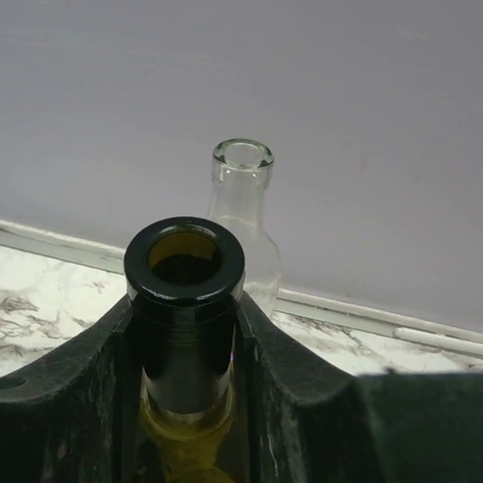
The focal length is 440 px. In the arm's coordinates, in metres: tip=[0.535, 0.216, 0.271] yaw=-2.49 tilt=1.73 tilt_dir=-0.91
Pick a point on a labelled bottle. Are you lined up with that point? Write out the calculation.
Labelled bottle: pixel (243, 158)
Going straight down, the gripper lands: below the picture
Offset right in the picture ≈ 0.024 m
Offset up in the picture ≈ 0.084 m
Picture right, in the arm's axes = (cos(yaw), sin(yaw)) = (cos(-2.49), sin(-2.49)) = (-0.795, -0.606)
Picture up, in the arm's axes = (-sin(yaw), cos(yaw)) = (0.606, -0.795)
Move = offset right × picture right + offset up × picture up = 0.024 × (-0.795, -0.606) + 0.084 × (0.606, -0.795) = (0.032, -0.081) m
Target = tip + move = (0.535, 0.216) + (0.032, -0.081) = (0.567, 0.135) m
Length of the move = √(0.032² + (-0.081)²) = 0.087 m
Lined up (within 0.02 m)? 0.087 ≥ 0.02, so no
